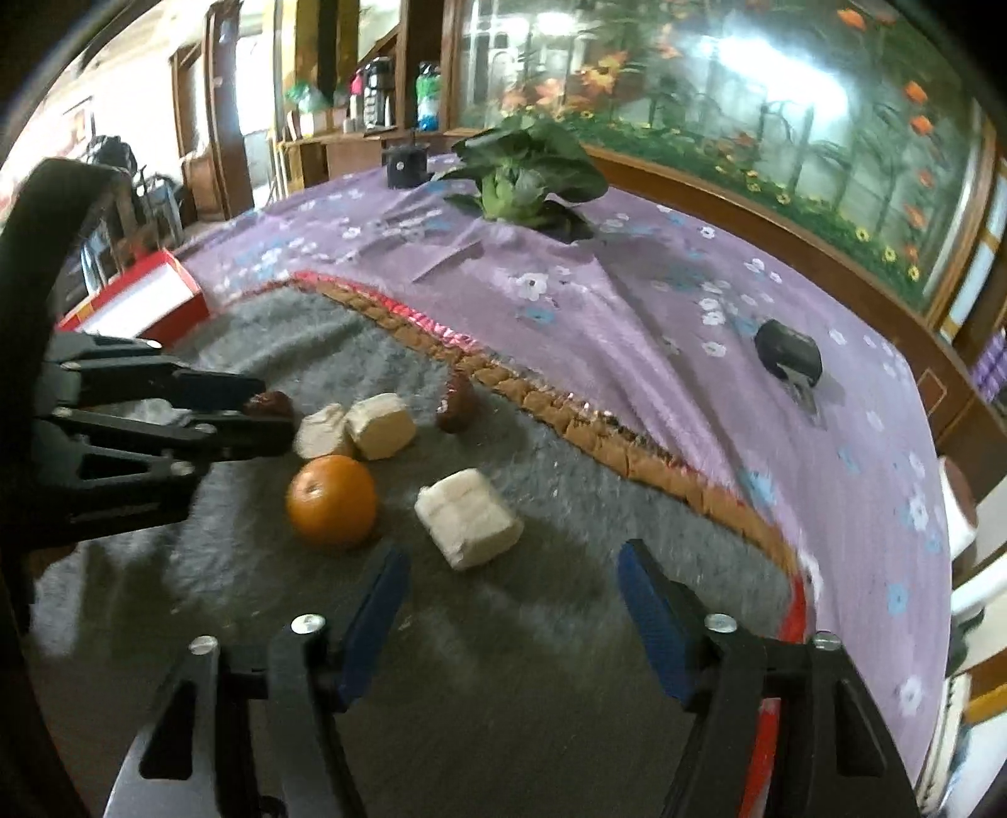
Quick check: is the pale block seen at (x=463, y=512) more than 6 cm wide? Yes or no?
no
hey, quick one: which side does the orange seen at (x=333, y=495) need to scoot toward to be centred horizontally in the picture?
right
